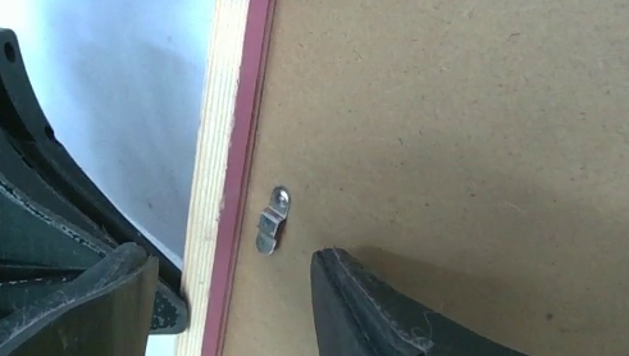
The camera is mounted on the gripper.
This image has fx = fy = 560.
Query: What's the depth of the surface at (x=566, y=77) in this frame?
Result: 12 cm
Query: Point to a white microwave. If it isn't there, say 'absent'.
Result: absent
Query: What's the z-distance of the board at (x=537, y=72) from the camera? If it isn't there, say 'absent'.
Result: 12 cm
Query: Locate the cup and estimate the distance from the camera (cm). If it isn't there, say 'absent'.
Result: absent
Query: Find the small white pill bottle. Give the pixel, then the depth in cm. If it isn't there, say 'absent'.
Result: absent
